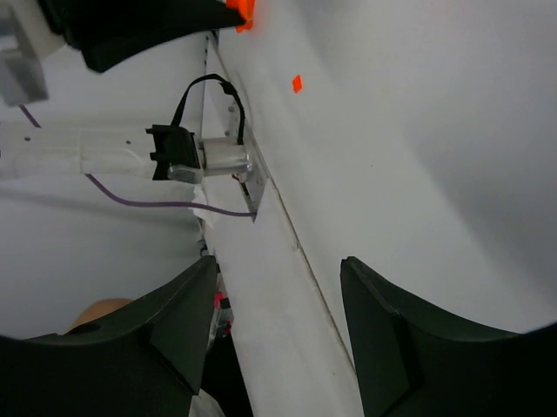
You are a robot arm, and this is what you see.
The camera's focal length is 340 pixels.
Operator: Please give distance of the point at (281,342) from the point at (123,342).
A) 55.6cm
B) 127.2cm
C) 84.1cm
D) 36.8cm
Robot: A
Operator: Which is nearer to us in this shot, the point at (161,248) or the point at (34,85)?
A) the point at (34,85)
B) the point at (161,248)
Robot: A
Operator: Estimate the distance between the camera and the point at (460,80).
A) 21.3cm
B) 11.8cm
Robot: A
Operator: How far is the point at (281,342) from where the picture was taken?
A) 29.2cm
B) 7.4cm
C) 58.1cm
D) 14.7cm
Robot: C
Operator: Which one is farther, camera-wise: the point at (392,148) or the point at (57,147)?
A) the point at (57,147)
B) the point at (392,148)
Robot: A
